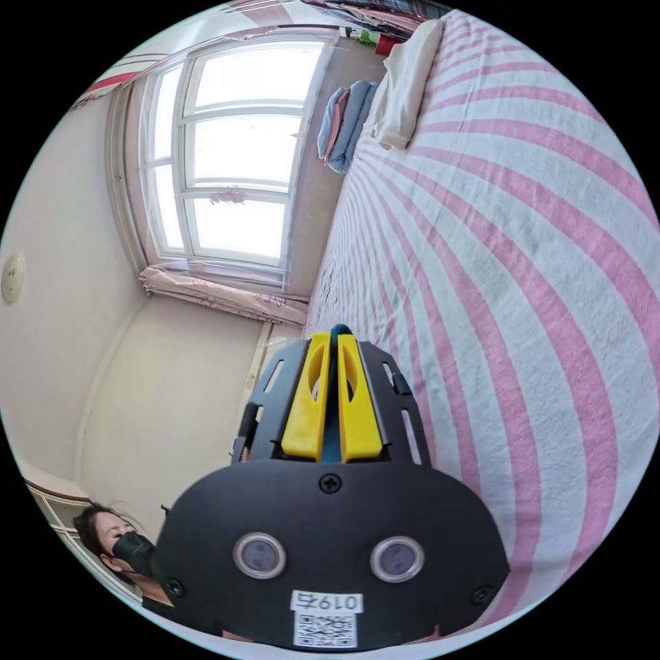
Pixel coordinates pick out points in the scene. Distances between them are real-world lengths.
What's the distance between the spot at (218, 377) and the spot at (295, 201)?
227 cm
Pick the farther one: the spot at (218, 377) or the spot at (272, 330).
The spot at (272, 330)
What depth does the camera see the spot at (311, 177) at?
147 cm
What's the straight distance from the spot at (438, 217) over to the spot at (159, 346)?
331 cm
Distance from camera: which is greater, the spot at (295, 201) or the spot at (159, 346)?
The spot at (159, 346)
